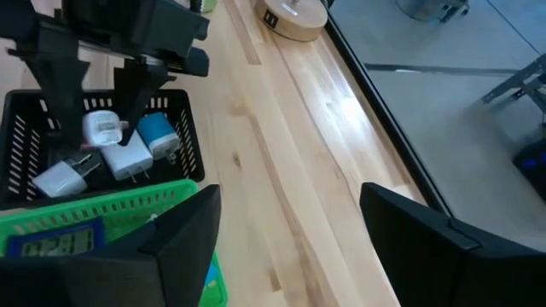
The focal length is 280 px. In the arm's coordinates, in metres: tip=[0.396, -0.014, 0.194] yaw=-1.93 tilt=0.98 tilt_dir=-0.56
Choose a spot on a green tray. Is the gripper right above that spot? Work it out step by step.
Green tray: pixel (125, 208)
Where the gripper would land: (222, 281)
Error right in the picture ≈ -0.096 m
Error up in the picture ≈ 0.048 m
Picture right, in the arm's axes = (cos(yaw), sin(yaw)) = (cos(-1.93), sin(-1.93)) = (-0.352, -0.936)
Picture up, in the arm's axes = (-sin(yaw), cos(yaw)) = (0.936, -0.352)
Move = error right × picture right + error up × picture up = -0.096 × (-0.352, -0.936) + 0.048 × (0.936, -0.352) = (0.079, 0.073) m
Target = tip + move = (0.396, -0.014) + (0.079, 0.073) = (0.475, 0.059) m
Length of the move = √(0.079² + 0.073²) = 0.108 m
Lined up (within 0.02 m)? 0.108 ≥ 0.02, so no
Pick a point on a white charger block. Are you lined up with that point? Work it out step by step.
White charger block: pixel (130, 159)
Where the gripper would land: (222, 281)
Error right in the picture ≈ -0.107 m
Error up in the picture ≈ 0.100 m
Picture right, in the arm's axes = (cos(yaw), sin(yaw)) = (cos(-1.93), sin(-1.93)) = (-0.352, -0.936)
Picture up, in the arm's axes = (-sin(yaw), cos(yaw)) = (0.936, -0.352)
Move = error right × picture right + error up × picture up = -0.107 × (-0.352, -0.936) + 0.100 × (0.936, -0.352) = (0.131, 0.065) m
Target = tip + move = (0.396, -0.014) + (0.131, 0.065) = (0.527, 0.051) m
Length of the move = √(0.131² + 0.065²) = 0.146 m
Lined up (within 0.02 m)? 0.146 ≥ 0.02, so no
